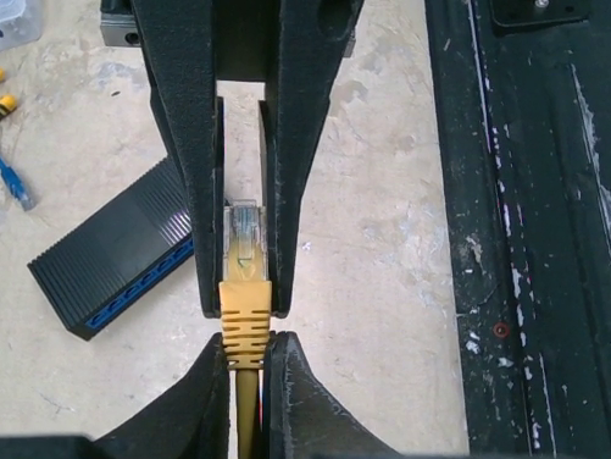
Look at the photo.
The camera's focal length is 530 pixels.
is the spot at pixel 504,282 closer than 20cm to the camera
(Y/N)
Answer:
N
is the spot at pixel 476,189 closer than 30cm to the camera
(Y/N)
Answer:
N
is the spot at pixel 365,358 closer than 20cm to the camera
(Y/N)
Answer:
N
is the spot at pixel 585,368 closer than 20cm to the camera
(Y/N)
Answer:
N
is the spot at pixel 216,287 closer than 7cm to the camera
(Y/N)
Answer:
N
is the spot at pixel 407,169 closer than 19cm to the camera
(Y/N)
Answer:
N
